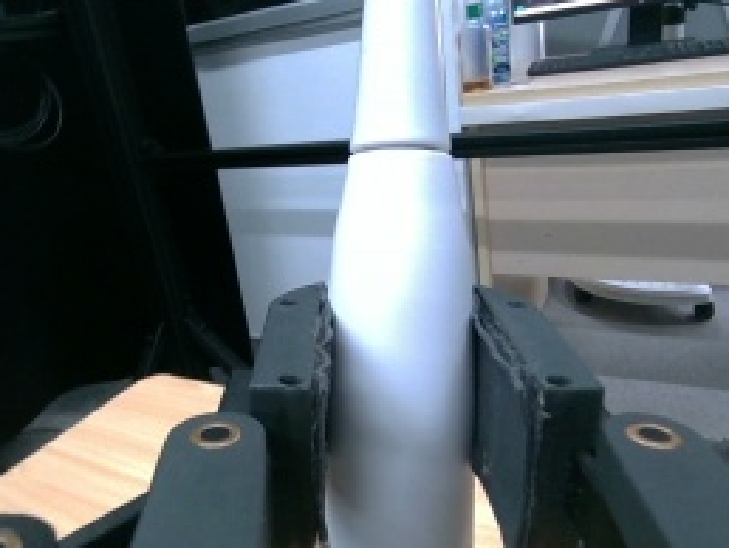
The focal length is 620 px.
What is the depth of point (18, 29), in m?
1.253
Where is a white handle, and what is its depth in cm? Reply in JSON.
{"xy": [396, 385], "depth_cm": 9.3}
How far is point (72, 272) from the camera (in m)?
1.466
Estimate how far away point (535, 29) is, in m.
1.802
